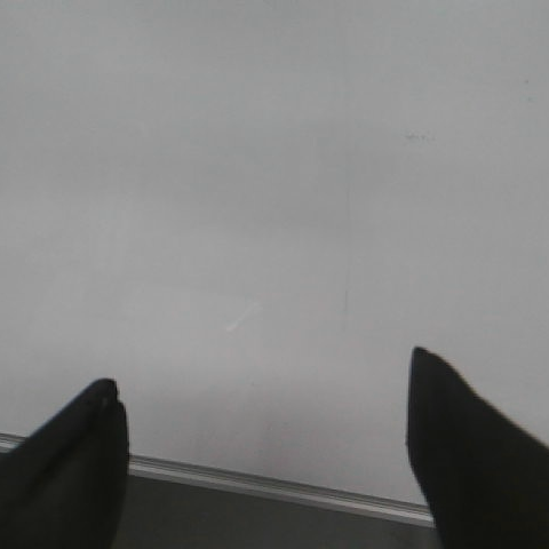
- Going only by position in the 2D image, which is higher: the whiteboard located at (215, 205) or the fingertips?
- the whiteboard located at (215, 205)
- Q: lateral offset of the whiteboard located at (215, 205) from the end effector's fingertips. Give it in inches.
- 1 in left
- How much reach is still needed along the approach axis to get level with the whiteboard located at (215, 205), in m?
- 0.20 m
